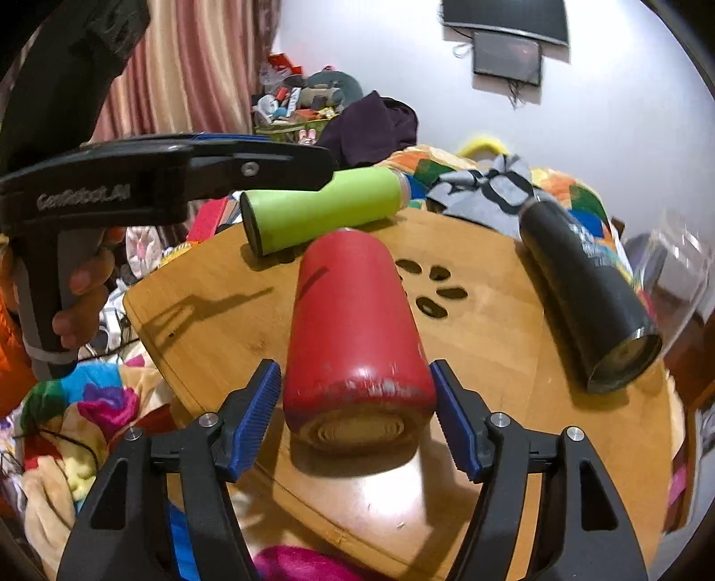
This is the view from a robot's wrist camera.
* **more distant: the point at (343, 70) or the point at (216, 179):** The point at (343, 70)
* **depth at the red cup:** 0.100 meters
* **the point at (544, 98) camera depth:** 0.959 meters
